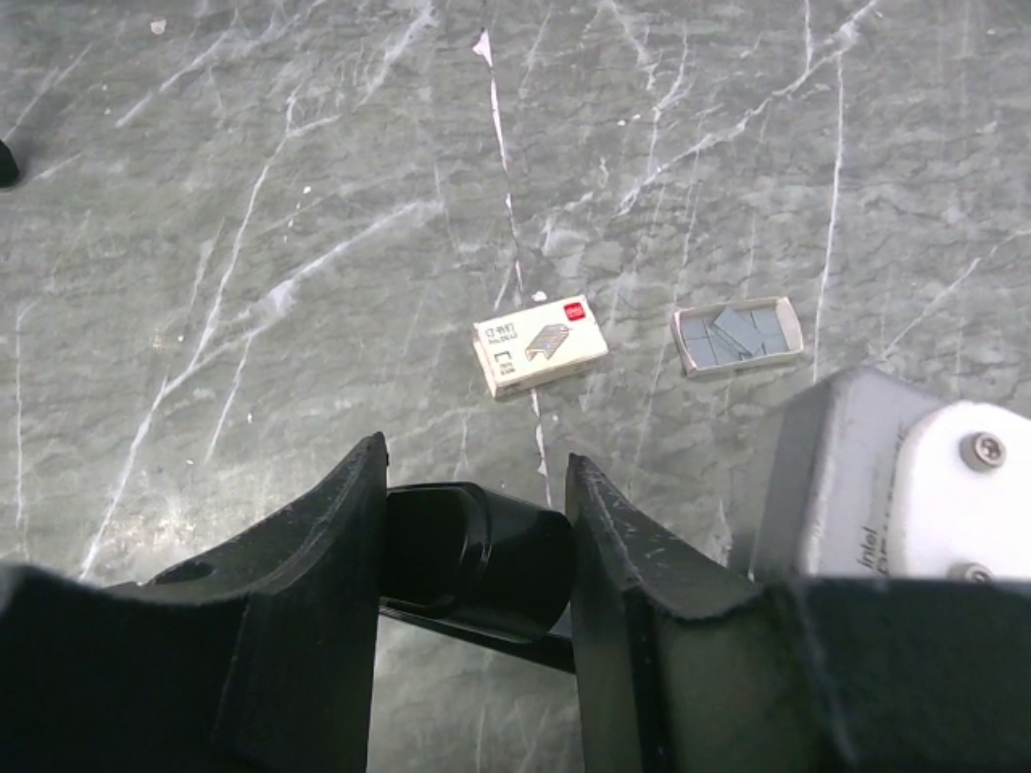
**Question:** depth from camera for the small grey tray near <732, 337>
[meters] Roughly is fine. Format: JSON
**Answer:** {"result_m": 0.30}

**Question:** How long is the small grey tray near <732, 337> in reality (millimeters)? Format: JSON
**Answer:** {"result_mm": 61}

